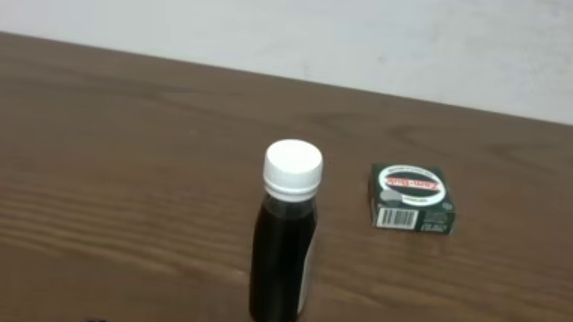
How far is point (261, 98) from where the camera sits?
560mm

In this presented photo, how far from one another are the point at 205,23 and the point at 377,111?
232 mm

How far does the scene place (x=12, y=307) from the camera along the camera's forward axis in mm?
295

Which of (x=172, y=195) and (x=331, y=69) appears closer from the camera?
(x=172, y=195)

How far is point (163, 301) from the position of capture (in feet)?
1.006

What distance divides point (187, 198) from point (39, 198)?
10.7 centimetres

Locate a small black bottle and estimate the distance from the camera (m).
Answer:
(286, 253), 0.263 m

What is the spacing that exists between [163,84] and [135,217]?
0.235 metres

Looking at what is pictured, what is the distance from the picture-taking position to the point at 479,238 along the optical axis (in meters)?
0.381

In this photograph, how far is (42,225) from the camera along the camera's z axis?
35.7cm

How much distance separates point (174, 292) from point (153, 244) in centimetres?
4.8

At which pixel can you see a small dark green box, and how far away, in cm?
(412, 195), 37.7 cm

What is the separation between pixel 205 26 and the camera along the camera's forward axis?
1.966 feet

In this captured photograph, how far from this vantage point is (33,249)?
336mm

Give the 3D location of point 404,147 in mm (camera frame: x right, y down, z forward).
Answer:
(124, -14, 497)

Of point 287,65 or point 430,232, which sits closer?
point 430,232

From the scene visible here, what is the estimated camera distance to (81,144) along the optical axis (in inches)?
17.60

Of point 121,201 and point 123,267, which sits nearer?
point 123,267

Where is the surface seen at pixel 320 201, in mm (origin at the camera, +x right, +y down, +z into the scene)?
(30, 34, 407)
